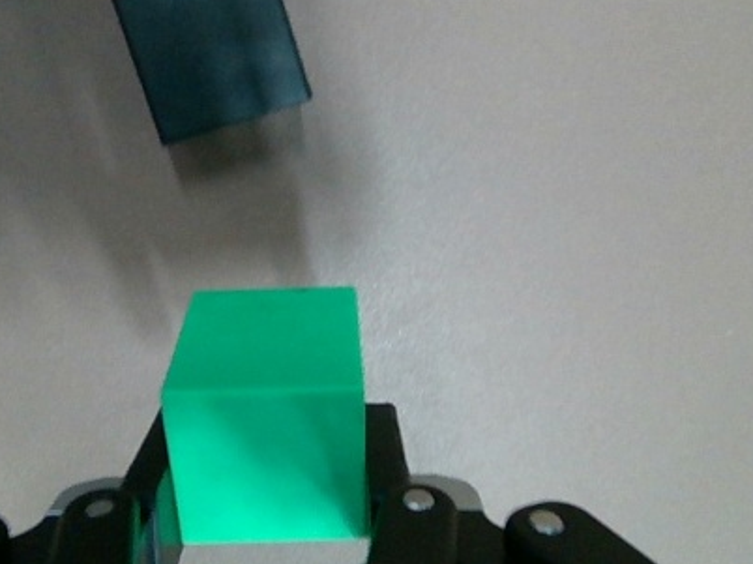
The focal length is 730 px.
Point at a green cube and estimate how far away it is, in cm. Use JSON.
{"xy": [265, 394], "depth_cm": 12.1}
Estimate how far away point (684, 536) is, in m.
0.237
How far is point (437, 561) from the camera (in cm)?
9.7
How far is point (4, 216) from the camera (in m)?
0.188
